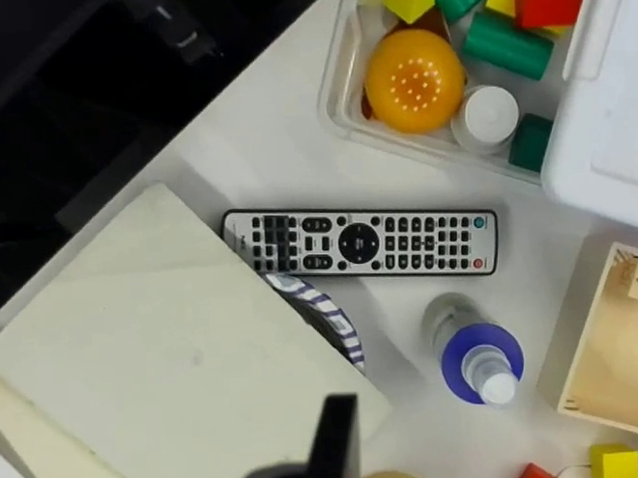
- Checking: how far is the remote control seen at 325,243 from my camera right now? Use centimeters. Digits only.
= 53.3
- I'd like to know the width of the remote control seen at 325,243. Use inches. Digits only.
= 1.9
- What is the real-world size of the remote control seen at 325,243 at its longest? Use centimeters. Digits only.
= 20.4
